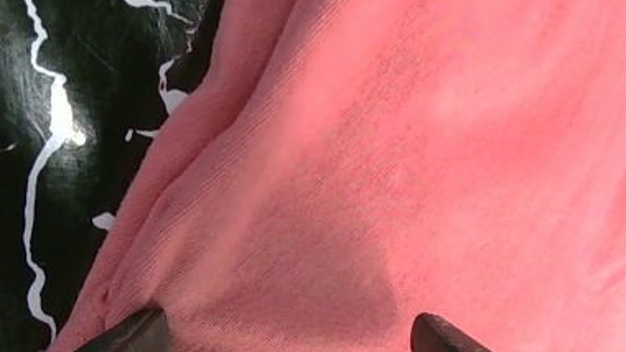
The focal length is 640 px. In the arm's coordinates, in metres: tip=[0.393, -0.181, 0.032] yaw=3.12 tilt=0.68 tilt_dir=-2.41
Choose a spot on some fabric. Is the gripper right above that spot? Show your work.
Fabric: at (504, 101)
Where the gripper would land: (280, 327)
Error right in the image ≈ 0.058 m
Error up in the image ≈ 0.048 m
Image right, in the arm's axes = (cos(yaw), sin(yaw)) = (cos(3.12), sin(3.12)) = (-1.000, 0.022)
Image up, in the arm's axes = (-sin(yaw), cos(yaw)) = (-0.022, -1.000)
Move = error right × image right + error up × image up = 0.058 × (-1.000, 0.022) + 0.048 × (-0.022, -1.000) = (-0.059, -0.047) m
Goal = tip + move = (0.393, -0.181) + (-0.059, -0.047) = (0.334, -0.228) m
Length of the move = √((-0.059)² + (-0.047)²) = 0.075 m
Lined up (within 0.02 m)? 0.075 ≥ 0.02, so no
